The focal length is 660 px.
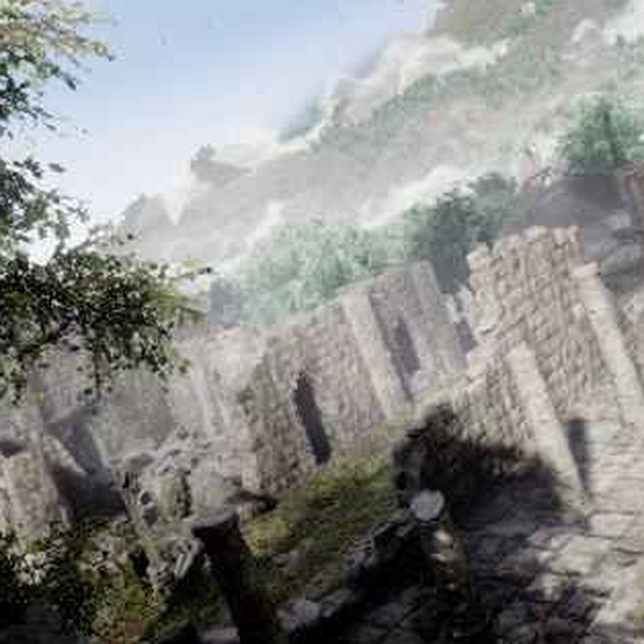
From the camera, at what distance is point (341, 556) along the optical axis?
19.1 metres

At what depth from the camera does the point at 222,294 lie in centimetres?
7466

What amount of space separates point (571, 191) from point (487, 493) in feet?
235

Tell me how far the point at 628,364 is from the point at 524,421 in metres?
2.94

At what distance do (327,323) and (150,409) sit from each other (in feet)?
66.4

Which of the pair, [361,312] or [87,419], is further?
[87,419]

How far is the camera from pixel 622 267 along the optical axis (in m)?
41.5

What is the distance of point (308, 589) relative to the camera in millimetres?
18064

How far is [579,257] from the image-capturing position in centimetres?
1946

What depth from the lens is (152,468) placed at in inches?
1369

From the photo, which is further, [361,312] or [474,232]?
[474,232]

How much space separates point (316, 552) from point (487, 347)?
8.16 metres

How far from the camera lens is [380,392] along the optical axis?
98.1 feet

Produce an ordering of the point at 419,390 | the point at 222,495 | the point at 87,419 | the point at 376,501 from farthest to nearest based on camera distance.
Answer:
the point at 87,419, the point at 419,390, the point at 222,495, the point at 376,501

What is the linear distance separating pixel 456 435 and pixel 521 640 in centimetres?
517

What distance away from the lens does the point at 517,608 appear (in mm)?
10990

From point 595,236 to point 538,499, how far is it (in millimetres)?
63204

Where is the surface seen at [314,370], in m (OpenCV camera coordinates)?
(-0.32, 2.01, 27.94)

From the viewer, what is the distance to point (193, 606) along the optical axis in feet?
65.3

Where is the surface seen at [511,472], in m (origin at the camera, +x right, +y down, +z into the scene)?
(4.45, 3.52, 15.73)

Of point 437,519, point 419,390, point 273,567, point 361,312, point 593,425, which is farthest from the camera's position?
point 419,390

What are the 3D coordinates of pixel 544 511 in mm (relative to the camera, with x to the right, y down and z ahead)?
(4502, 3828, 13630)

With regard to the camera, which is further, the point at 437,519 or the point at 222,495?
the point at 222,495
